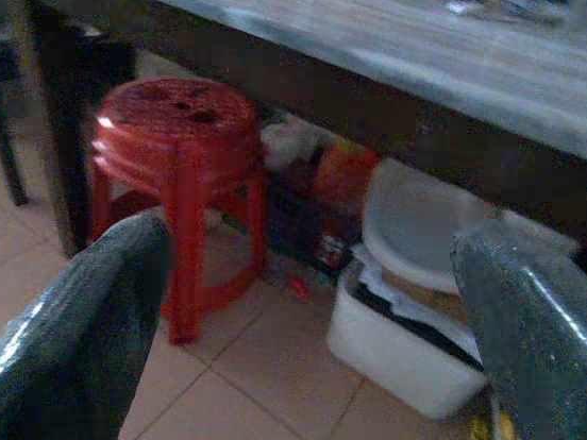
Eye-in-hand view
(1) distance camera pixel (x=254, y=301)
Solution: 101.0cm or so.
(2) Say how far pixel (x=335, y=122) is from pixel (x=254, y=301).
Solution: It's about 65.3cm.
(3) Can you tell if pixel (x=62, y=382) is more than 3cm away from the camera?
Solution: Yes.
(4) From the camera's point of view, is pixel (x=516, y=131) or pixel (x=80, y=229) farther away?
Solution: Pixel (x=80, y=229), I'd say.
(5) Along the viewing direction, how far away is pixel (x=335, y=122)?
Solution: Its depth is about 44.1cm.
(6) how far apart pixel (x=47, y=165) and pixel (x=516, y=131)
Solution: That's roughly 84.0cm.
(7) Looking at this photo, is pixel (x=47, y=165) or pixel (x=426, y=92) farther from where the picture was taken?
Solution: Pixel (x=47, y=165), it's more distant.
